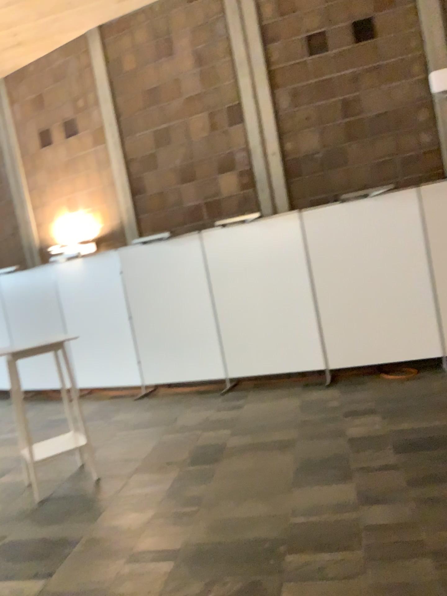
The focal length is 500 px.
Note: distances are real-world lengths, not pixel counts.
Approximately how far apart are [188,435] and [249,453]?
85 centimetres

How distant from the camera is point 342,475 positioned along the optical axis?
3.32 m

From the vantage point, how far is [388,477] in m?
3.18

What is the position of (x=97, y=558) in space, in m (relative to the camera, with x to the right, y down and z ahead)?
(-0.72, 1.53, 2.88)

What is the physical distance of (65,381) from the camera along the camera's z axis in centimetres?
401

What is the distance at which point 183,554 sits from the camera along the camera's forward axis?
109 inches

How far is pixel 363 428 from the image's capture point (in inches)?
160

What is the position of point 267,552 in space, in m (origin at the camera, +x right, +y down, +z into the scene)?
(0.24, 1.38, 2.66)

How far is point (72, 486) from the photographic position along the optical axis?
3.97 meters

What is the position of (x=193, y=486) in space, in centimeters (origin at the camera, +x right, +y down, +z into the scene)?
(-21, 139, 357)

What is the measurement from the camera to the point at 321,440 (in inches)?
157

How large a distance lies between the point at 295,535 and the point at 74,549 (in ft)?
4.39

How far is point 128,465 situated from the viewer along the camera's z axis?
4141 mm

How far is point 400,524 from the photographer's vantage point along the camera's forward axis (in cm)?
268
